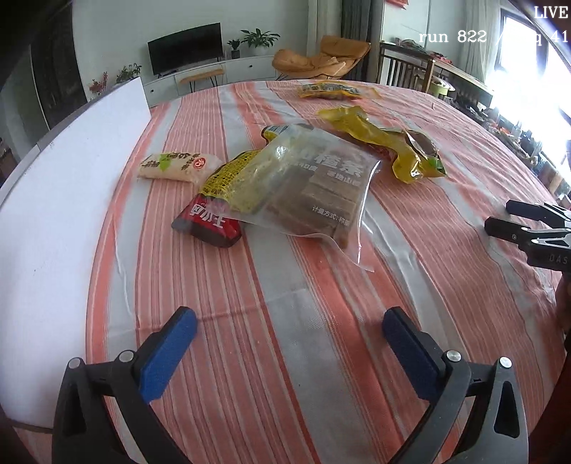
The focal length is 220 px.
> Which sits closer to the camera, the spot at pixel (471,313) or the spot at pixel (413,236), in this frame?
Between the spot at pixel (471,313) and the spot at pixel (413,236), the one more in the foreground is the spot at pixel (471,313).
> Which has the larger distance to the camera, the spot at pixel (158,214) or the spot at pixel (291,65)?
Looking at the spot at pixel (158,214) and the spot at pixel (291,65), the one further back is the spot at pixel (291,65).
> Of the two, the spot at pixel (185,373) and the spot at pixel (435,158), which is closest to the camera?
For the spot at pixel (185,373) versus the spot at pixel (435,158), closer to the camera is the spot at pixel (185,373).
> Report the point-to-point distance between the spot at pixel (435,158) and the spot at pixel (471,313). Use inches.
The estimated distance from the spot at pixel (471,313) to the spot at pixel (435,158) is 5.8 inches.
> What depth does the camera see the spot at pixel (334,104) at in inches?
From the lens, the spot at pixel (334,104) is about 11.9 inches away.
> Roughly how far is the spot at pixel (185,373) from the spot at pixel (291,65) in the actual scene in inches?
The spot at pixel (291,65) lies at a distance from the spot at pixel (185,373) of about 78.1 inches.
